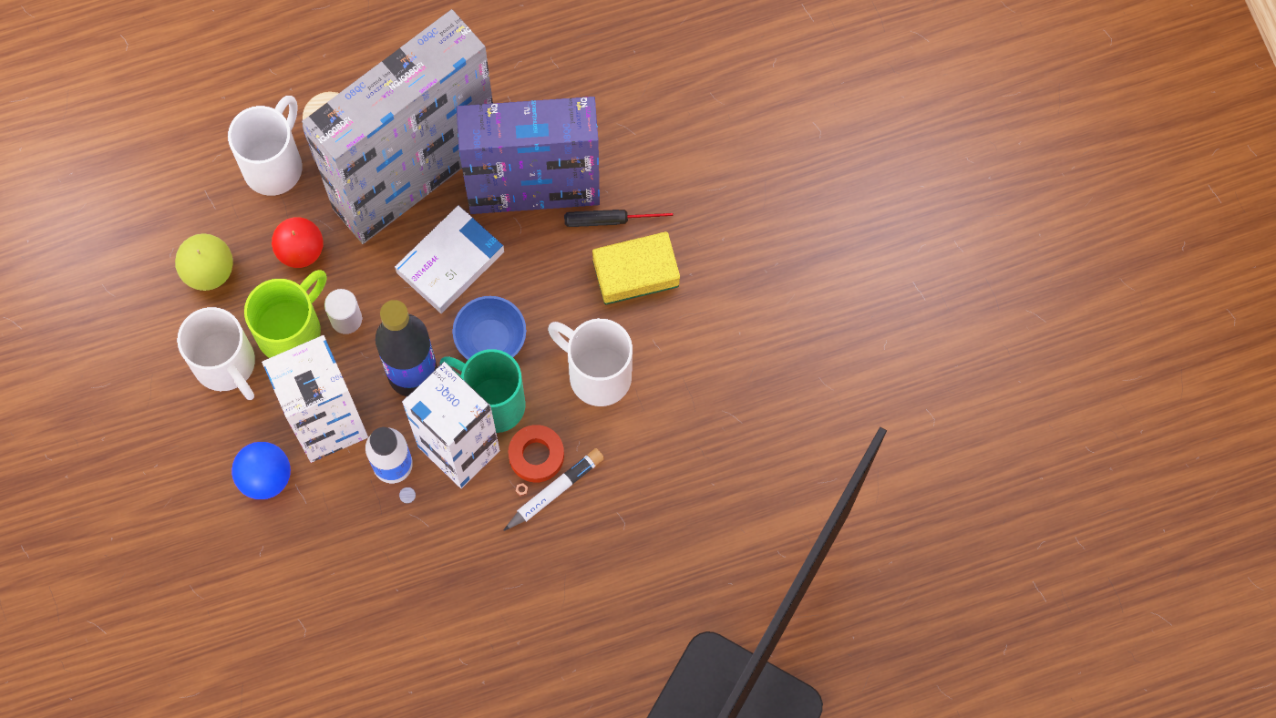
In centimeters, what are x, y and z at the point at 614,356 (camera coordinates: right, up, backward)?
(-2.8, 0.3, -263.2)

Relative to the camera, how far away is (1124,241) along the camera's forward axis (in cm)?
268.4

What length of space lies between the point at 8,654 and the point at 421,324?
60.6 cm

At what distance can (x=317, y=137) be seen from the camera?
95.17 inches

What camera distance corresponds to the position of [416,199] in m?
2.678

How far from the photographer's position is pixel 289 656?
253.0 centimetres

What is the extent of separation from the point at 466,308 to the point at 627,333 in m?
0.215

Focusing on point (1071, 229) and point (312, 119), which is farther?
point (1071, 229)

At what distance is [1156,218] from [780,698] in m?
0.748

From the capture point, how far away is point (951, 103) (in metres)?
2.733

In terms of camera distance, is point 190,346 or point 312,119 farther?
point 190,346

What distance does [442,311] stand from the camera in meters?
2.644

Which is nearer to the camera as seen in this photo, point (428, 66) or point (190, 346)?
point (428, 66)

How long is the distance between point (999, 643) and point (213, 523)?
917mm

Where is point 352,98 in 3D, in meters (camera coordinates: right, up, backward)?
(-0.313, 0.285, -2.431)

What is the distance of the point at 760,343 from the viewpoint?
2.643 meters

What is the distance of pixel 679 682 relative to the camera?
99.05 inches
